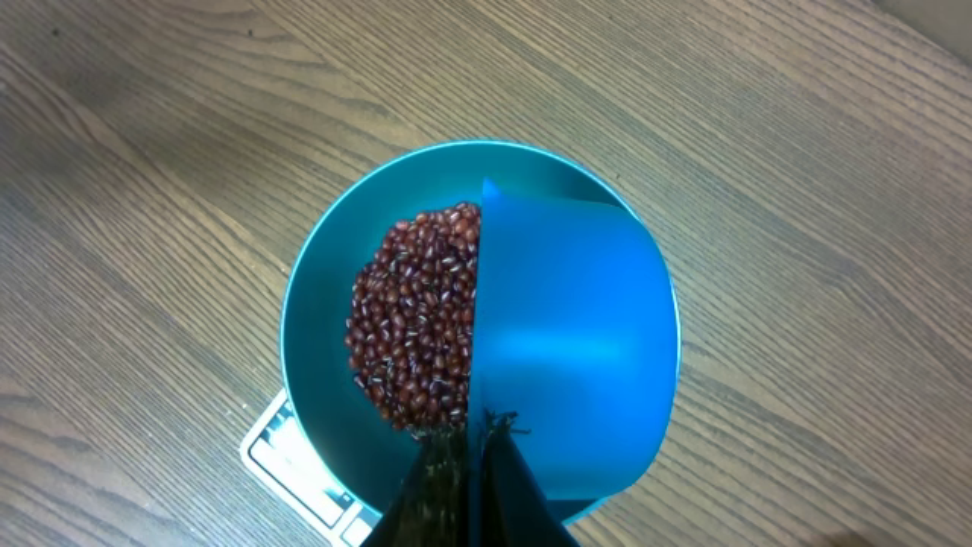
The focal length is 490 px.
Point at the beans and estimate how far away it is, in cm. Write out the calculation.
Pixel: (413, 325)
Edge pixels: (401, 429), (419, 213)
Size in pixels = sqrt((419 - 401)^2 + (429 - 213)^2) = 217 px
Real size: about 11.0 cm
Distance = focal length * real size / size in pixels = 490 * 11.0 / 217 = 24.8 cm
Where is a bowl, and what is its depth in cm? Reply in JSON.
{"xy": [321, 325], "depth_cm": 23.0}
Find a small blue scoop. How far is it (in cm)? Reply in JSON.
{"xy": [577, 357], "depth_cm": 10.1}
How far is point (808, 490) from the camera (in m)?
0.29
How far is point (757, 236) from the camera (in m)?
0.31
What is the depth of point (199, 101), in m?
0.32
